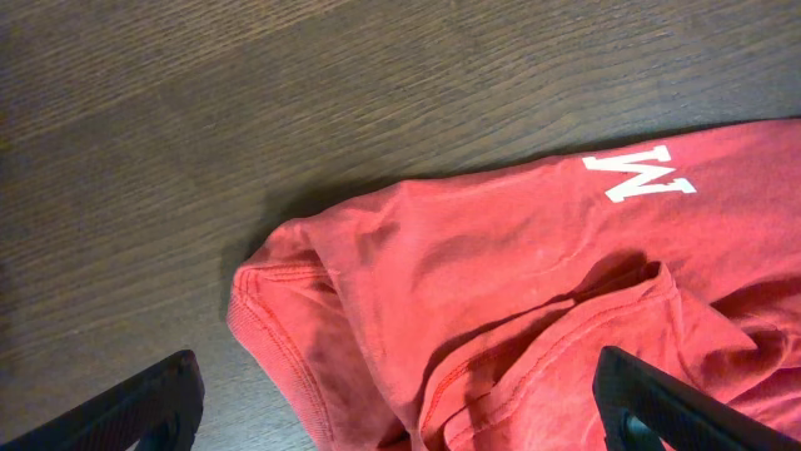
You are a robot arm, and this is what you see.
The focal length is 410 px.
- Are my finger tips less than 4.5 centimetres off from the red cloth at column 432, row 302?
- No
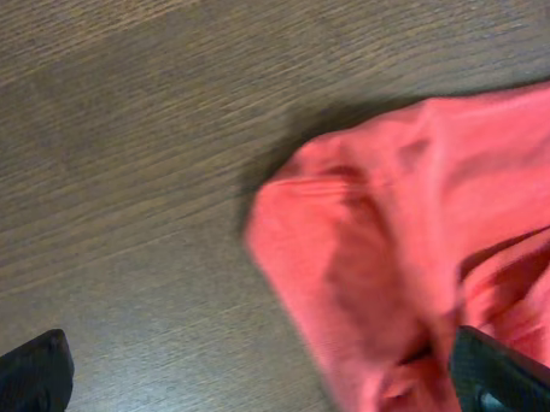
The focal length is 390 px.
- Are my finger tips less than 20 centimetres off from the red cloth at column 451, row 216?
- Yes
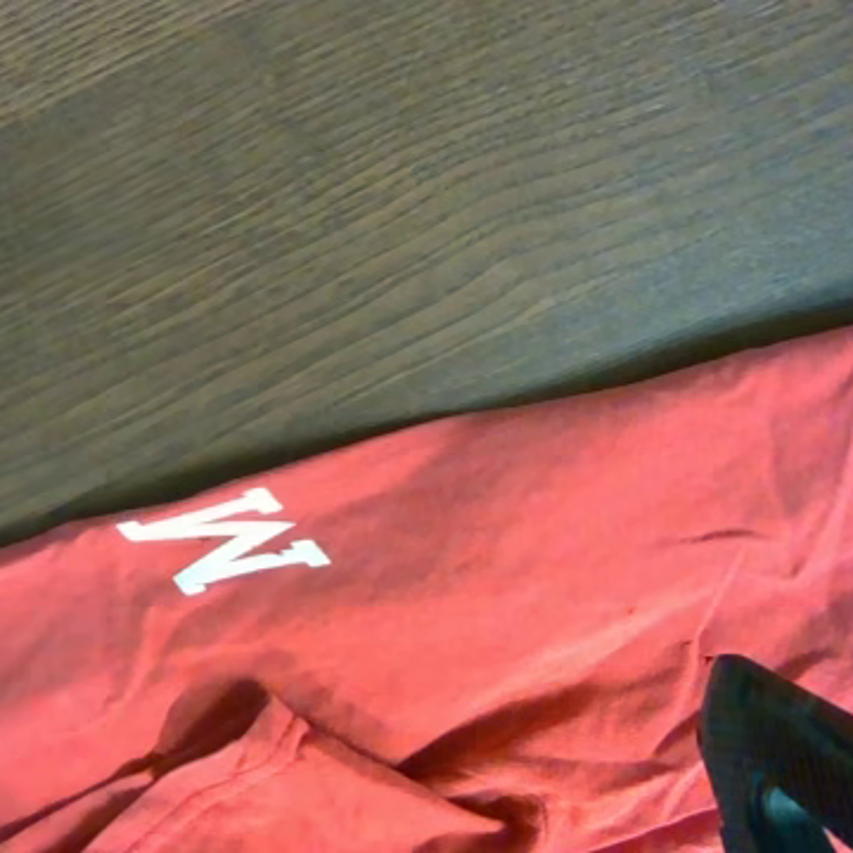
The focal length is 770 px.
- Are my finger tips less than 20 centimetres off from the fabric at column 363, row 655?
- Yes
